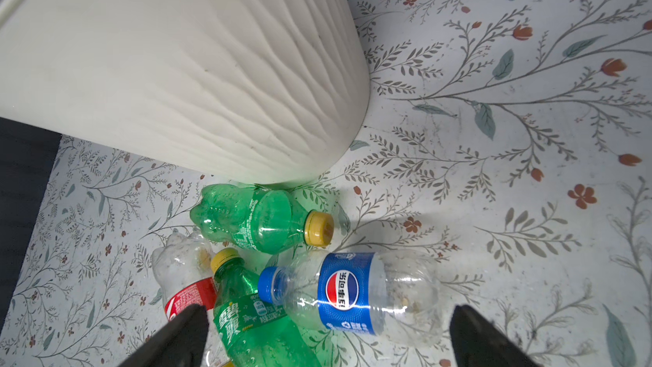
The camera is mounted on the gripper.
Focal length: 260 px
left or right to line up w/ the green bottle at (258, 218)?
left
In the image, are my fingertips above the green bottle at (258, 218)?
no
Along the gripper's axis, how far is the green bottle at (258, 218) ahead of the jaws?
14.0 cm
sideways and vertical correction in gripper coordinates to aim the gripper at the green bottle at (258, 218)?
left by 6.4 cm and down by 6.2 cm
